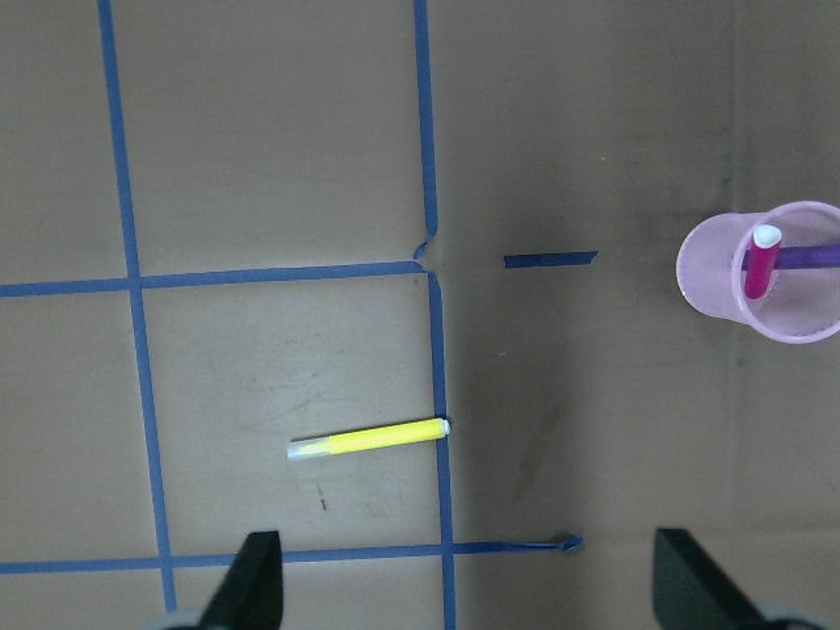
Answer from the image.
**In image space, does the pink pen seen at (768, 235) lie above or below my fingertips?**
above

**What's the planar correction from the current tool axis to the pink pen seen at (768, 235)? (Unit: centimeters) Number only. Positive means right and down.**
(20, -8)

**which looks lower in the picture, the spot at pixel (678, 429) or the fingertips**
the fingertips

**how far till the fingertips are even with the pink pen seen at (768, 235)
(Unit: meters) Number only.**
0.21

